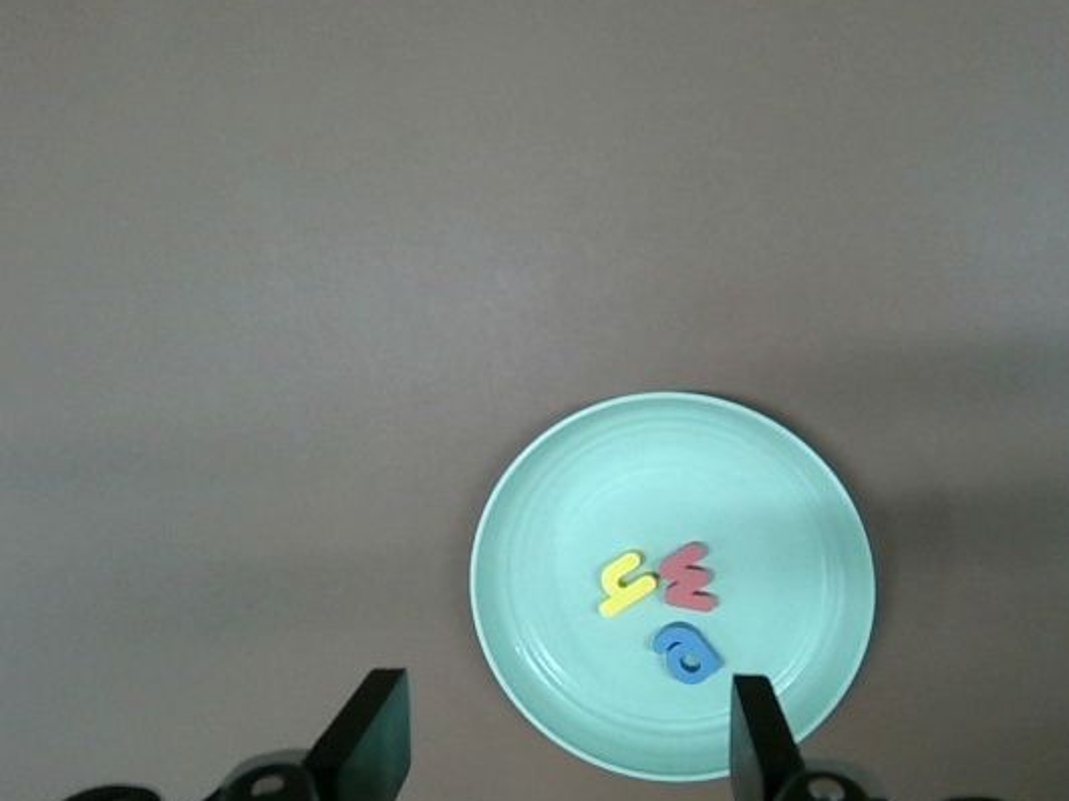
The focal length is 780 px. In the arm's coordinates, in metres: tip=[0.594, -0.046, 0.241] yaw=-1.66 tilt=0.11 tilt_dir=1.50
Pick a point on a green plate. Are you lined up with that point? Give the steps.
Green plate: pixel (572, 469)
Going straight down, the gripper lands at: (651, 512)
Gap right in the picture ≈ -0.040 m
Gap up in the picture ≈ 0.023 m
Picture right, in the arm's axes = (cos(yaw), sin(yaw)) = (cos(-1.66), sin(-1.66)) = (-0.089, -0.996)
Picture up, in the arm's axes = (-sin(yaw), cos(yaw)) = (0.996, -0.089)
Move = gap right × picture right + gap up × picture up = -0.040 × (-0.089, -0.996) + 0.023 × (0.996, -0.089) = (0.026, 0.038) m
New position = tip + move = (0.594, -0.046) + (0.026, 0.038) = (0.620, -0.008) m
Distance to move = √(0.026² + 0.038²) = 0.046 m
Lined up (within 0.02 m)? 0.046 ≥ 0.02, so no
